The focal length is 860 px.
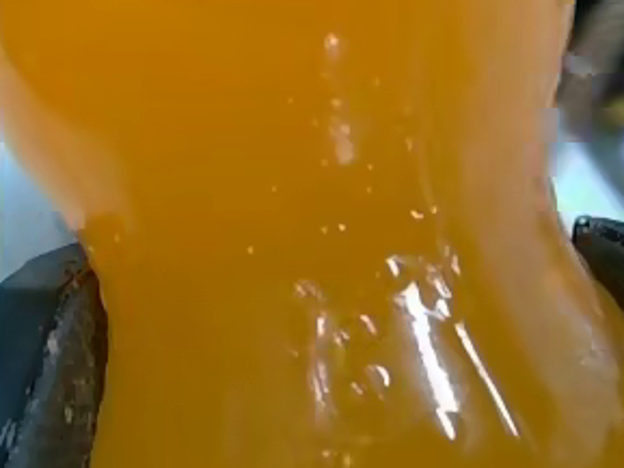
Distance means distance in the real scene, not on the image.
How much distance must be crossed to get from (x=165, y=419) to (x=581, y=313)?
0.122ft

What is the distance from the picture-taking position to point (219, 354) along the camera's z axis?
7.3 cm

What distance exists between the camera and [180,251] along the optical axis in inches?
2.93

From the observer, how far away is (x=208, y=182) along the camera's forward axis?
2.86 inches

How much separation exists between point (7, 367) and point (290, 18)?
0.038 m

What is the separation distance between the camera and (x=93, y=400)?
0.081 metres

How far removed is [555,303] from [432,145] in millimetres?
17

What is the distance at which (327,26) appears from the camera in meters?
0.069

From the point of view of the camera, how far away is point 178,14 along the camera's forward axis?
0.227ft

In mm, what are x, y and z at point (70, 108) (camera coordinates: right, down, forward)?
(-22, -11, 75)

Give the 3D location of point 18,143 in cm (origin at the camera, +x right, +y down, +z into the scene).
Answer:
(-2.8, -0.9, 8.1)

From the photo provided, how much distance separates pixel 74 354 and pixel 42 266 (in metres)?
0.013

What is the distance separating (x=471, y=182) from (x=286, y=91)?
18mm

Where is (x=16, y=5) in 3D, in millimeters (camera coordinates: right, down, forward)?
(-27, -21, 74)

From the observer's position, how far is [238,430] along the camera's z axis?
7.2 centimetres

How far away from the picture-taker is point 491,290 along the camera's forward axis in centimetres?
7.3

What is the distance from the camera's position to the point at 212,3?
6.9 centimetres
